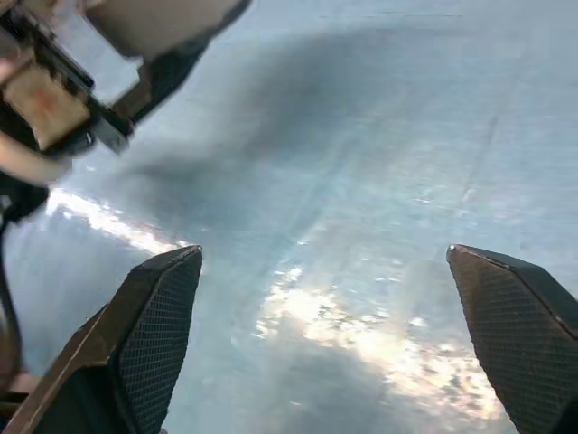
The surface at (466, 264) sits 9.3 centimetres from the camera.
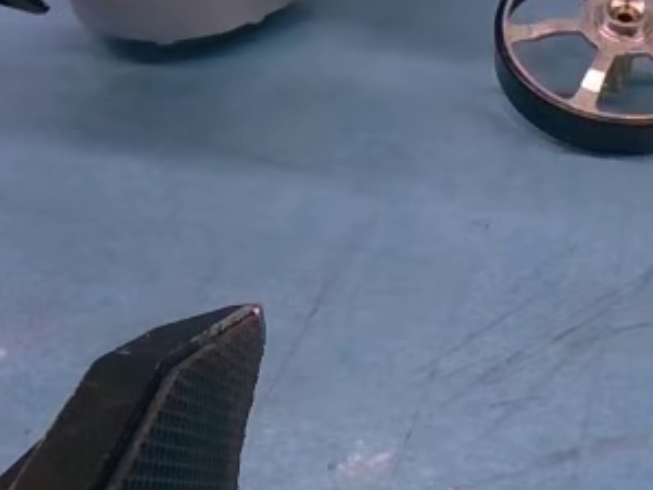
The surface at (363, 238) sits 25.7 centimetres from the camera.
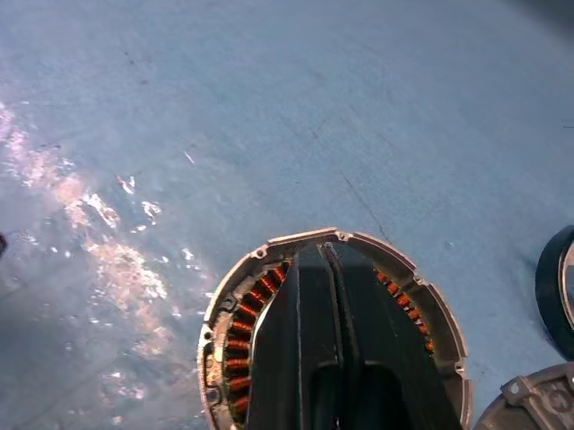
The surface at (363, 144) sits 22.5 centimetres from the camera.
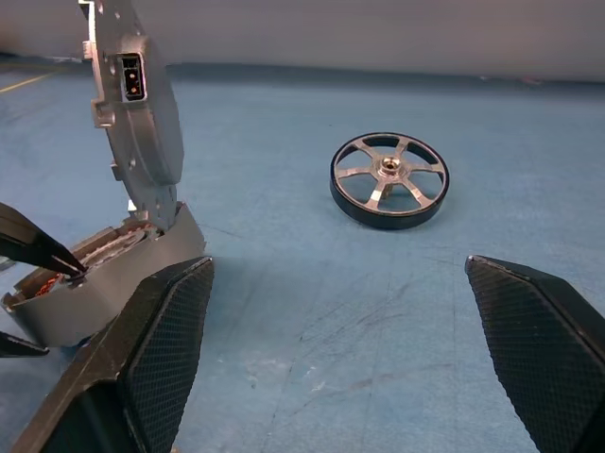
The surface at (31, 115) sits 49.7 centimetres from the camera.
